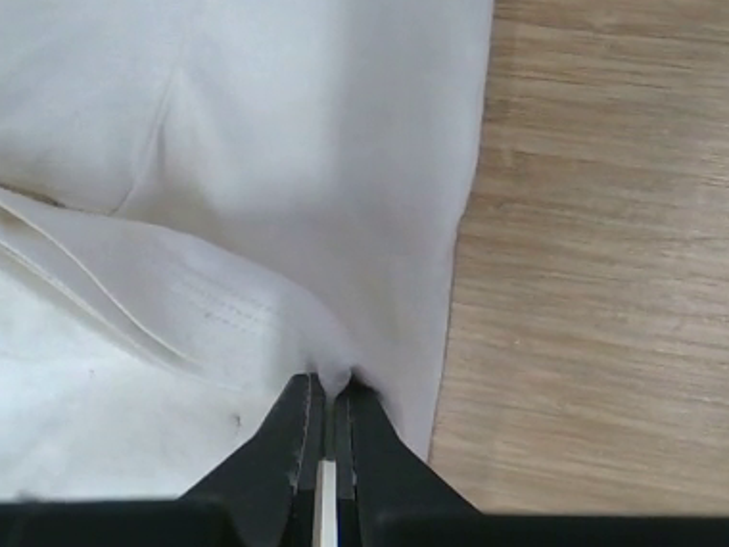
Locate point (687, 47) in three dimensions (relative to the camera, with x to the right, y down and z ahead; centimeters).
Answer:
(7.1, -4.9, 16.7)

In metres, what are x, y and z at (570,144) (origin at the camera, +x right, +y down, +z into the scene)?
(0.048, -0.030, 0.178)

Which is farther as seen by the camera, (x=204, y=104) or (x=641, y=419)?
(x=641, y=419)

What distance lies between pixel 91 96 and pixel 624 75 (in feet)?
0.405

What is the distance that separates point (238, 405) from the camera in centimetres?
18.4

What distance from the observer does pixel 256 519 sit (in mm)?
75

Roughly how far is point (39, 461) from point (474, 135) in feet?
0.497

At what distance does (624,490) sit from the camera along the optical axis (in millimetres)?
205

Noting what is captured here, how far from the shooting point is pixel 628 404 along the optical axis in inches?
7.73

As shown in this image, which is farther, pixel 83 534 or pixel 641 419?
pixel 641 419

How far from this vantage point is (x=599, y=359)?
19.4 cm

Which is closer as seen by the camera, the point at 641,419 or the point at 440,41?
the point at 440,41

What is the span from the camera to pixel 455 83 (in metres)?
0.168

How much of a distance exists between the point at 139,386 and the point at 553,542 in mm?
173

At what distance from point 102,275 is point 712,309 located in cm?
14.6

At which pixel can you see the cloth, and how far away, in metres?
(114, 54), 0.174 metres

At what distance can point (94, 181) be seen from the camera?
0.607ft

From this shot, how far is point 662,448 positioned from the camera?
7.83 inches
